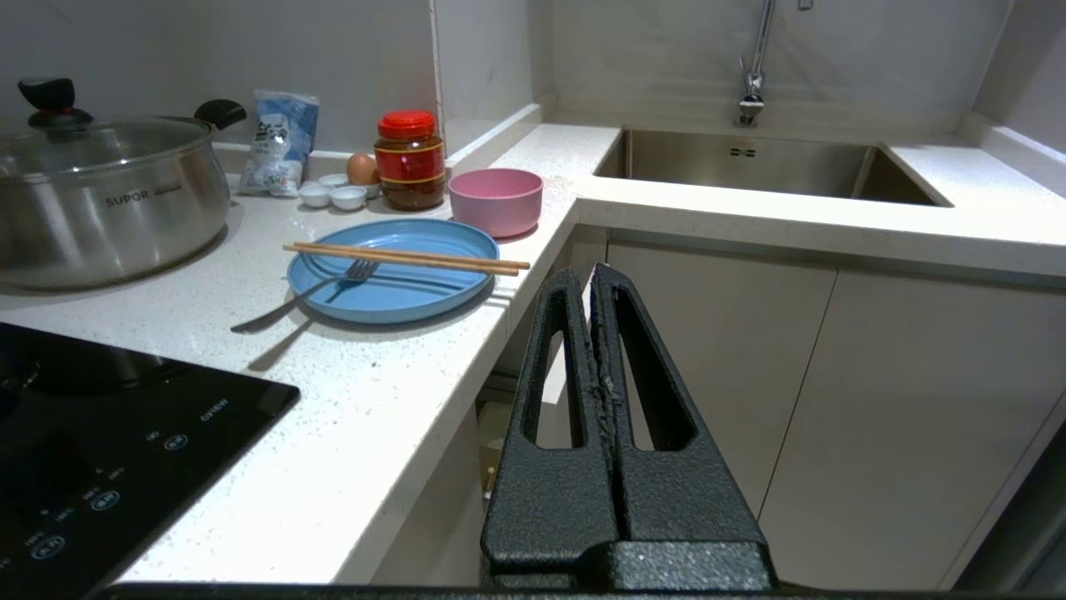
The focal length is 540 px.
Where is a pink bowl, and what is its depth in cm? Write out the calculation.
Pixel: (495, 201)
Edges: (450, 203), (541, 203)
Size in pixels = 541 - 450 = 91 px
True size ~ 10.5 cm
Depth = focal length * true size / size in pixels = 540 * 10.5 / 91 = 62.3 cm
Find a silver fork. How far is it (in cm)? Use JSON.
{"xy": [304, 297], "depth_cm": 47.1}
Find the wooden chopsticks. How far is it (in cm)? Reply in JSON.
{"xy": [408, 257], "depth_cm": 51.9}
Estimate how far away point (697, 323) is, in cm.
82.5
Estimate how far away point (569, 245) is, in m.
0.803
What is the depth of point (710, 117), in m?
1.211
